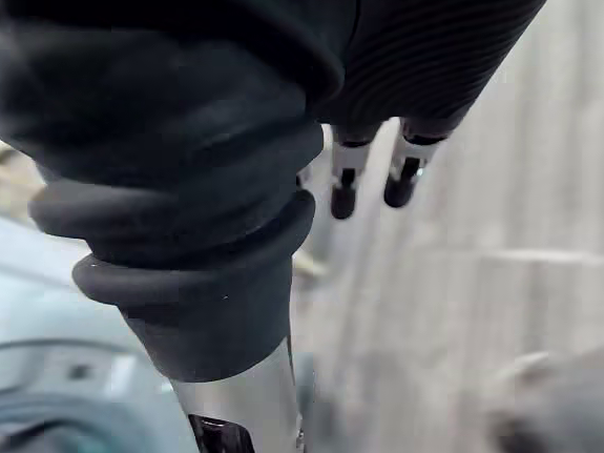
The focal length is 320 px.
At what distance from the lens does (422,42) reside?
6.9 centimetres

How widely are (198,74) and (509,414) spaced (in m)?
0.59

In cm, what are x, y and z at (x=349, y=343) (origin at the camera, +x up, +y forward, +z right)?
(-23.4, 63.1, 9.5)

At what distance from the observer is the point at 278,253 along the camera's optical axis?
7.6 centimetres

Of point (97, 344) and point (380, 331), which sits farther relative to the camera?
point (380, 331)

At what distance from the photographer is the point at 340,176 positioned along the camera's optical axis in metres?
0.17

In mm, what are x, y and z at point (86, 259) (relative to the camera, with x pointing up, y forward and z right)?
(-8, 74, -50)

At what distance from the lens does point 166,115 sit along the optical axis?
0.05m

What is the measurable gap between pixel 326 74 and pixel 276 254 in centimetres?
4.0

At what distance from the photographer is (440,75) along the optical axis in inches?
3.21

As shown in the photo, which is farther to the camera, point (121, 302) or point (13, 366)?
point (13, 366)

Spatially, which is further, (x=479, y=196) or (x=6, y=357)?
(x=479, y=196)

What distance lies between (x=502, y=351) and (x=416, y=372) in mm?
139

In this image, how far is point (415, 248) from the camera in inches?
24.82

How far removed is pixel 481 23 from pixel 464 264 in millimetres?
576

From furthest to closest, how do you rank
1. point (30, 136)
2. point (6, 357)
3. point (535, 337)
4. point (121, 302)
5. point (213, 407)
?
point (535, 337), point (6, 357), point (213, 407), point (121, 302), point (30, 136)

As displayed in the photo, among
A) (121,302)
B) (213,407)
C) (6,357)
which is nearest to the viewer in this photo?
(121,302)

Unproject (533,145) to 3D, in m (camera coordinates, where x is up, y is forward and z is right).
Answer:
(0.151, 0.587, 0.431)

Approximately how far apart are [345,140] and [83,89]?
0.332 ft

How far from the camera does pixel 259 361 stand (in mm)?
93

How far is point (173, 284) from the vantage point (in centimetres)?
6.9

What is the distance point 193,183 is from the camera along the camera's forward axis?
5.6 cm

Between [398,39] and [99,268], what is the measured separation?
81 mm
